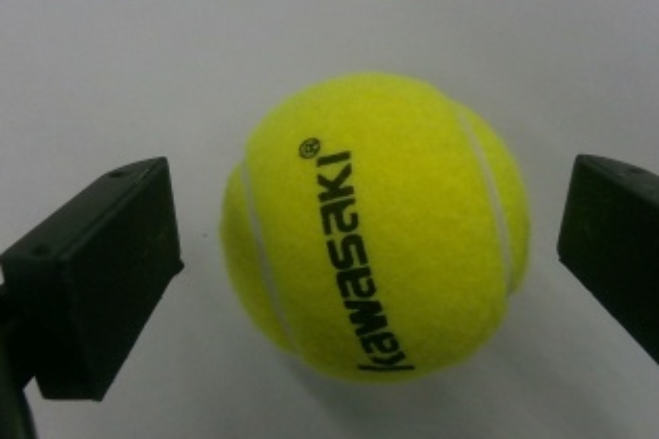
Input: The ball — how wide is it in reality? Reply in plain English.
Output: Around 5.6 cm, I'd say.
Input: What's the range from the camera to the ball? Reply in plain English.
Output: Roughly 7.5 cm.
